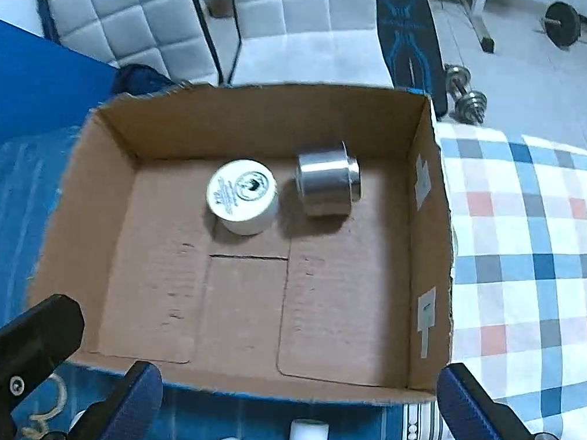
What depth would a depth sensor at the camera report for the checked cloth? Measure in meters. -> 0.316
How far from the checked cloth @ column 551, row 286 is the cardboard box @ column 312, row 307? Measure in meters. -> 0.261
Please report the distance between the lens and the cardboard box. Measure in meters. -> 0.332
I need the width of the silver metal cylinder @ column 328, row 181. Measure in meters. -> 0.057
